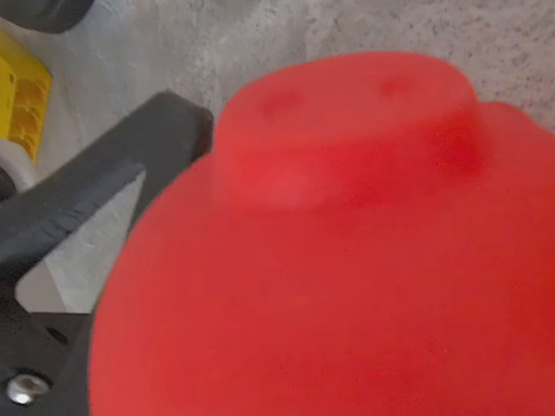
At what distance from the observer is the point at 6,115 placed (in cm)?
32.4

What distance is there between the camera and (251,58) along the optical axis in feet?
0.716

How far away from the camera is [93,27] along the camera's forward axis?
0.287 meters

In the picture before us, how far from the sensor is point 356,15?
0.595 feet

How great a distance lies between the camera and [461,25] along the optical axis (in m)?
0.155

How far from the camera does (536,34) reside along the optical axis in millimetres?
140

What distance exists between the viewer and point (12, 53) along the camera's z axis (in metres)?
0.322

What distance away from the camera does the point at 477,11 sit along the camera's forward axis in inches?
5.96
